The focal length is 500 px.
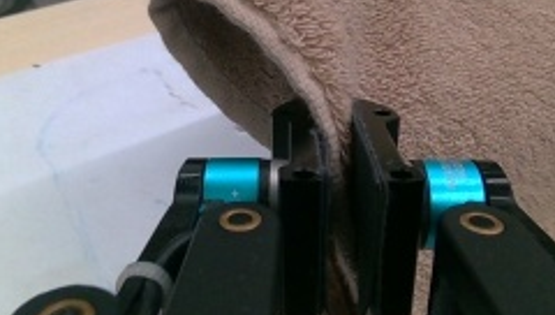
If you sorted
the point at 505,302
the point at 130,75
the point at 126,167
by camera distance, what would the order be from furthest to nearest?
the point at 130,75
the point at 126,167
the point at 505,302

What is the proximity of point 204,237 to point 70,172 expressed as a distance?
18.9cm

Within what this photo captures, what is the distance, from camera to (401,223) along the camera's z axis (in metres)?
0.081

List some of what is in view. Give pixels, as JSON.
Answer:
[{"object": "towel", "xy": [544, 15]}]

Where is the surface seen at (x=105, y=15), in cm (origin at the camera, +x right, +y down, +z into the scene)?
(-11.6, -9.6, 33.2)

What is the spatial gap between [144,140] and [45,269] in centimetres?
7.5

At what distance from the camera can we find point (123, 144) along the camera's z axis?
0.249 metres

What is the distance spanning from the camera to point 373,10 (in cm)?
15.9

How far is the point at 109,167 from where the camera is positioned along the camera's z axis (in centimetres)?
23.9

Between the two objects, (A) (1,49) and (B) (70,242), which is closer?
(B) (70,242)

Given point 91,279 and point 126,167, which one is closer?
point 91,279

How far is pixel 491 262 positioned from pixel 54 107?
0.805ft

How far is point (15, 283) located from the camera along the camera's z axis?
0.665 ft

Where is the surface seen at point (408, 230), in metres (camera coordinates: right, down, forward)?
(0.021, 0.012, 0.082)

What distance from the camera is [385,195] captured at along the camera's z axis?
8.0 centimetres

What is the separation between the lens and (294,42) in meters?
0.120

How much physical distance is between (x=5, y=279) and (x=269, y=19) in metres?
0.157

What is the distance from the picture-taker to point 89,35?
0.314 meters
